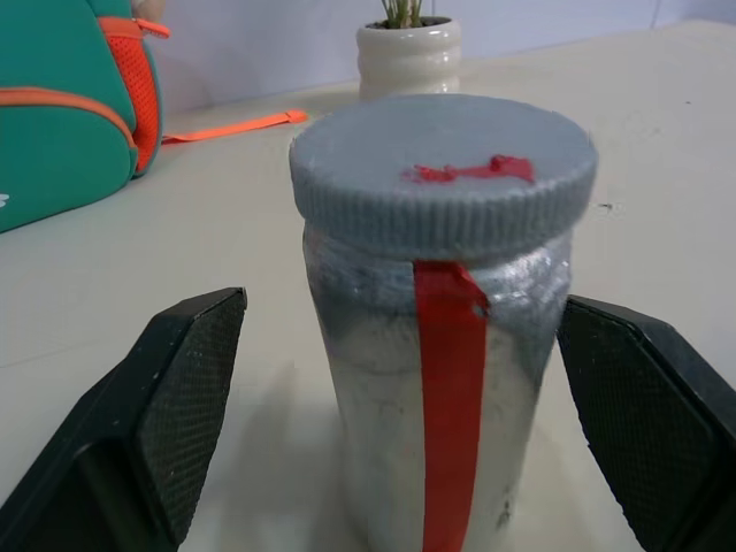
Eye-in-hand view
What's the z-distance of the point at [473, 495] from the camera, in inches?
3.3
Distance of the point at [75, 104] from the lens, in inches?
11.4
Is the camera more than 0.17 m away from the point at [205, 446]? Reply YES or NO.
NO.
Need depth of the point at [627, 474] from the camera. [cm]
7.2
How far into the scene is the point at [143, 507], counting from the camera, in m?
0.061
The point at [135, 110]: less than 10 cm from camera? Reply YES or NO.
NO.
